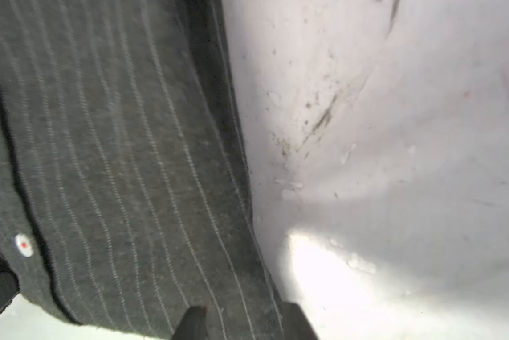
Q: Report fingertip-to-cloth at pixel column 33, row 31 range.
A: About 11.4 cm.
